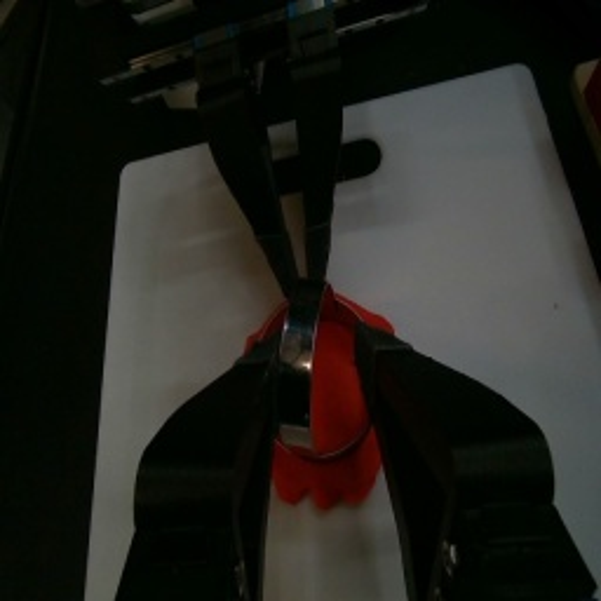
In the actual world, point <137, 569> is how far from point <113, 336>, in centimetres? 19.2
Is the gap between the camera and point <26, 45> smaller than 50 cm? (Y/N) Y
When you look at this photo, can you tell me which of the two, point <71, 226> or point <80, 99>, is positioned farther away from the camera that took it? point <80, 99>
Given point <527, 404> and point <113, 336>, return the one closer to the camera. point <527, 404>
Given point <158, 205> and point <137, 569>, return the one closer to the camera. point <137, 569>
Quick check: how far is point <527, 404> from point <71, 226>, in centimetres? 30.8
